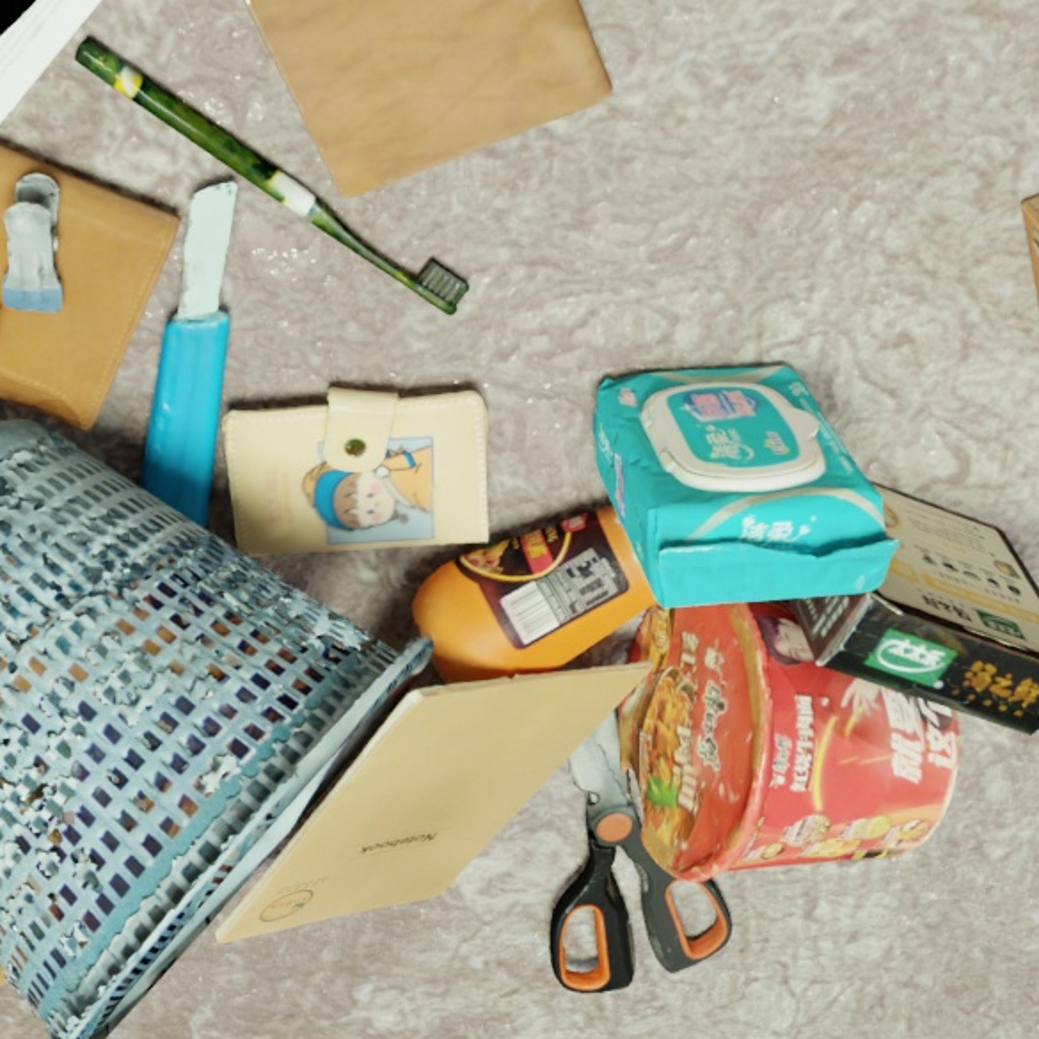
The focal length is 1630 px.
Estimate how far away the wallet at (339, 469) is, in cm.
72.0
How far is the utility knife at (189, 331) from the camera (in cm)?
69.7
